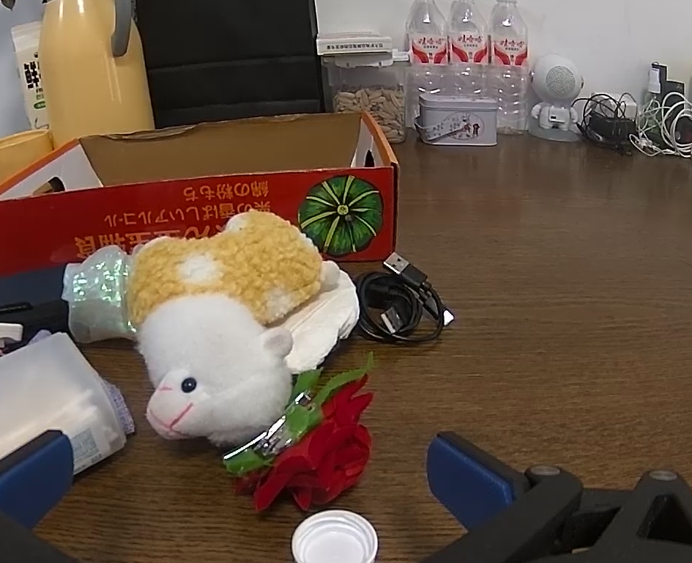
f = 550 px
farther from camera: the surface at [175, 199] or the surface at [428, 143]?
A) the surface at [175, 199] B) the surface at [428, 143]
B) the surface at [428, 143]

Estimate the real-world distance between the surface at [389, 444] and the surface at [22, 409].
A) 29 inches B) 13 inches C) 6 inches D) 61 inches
C) 6 inches

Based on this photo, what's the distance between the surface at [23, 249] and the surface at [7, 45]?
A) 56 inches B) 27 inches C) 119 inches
B) 27 inches

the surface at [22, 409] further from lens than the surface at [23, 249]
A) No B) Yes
A) No

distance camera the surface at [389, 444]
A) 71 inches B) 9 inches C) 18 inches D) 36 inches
B) 9 inches

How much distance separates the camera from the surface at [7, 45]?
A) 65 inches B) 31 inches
B) 31 inches

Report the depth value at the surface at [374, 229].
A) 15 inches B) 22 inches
A) 15 inches

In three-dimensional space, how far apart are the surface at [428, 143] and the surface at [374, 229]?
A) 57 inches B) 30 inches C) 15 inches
C) 15 inches

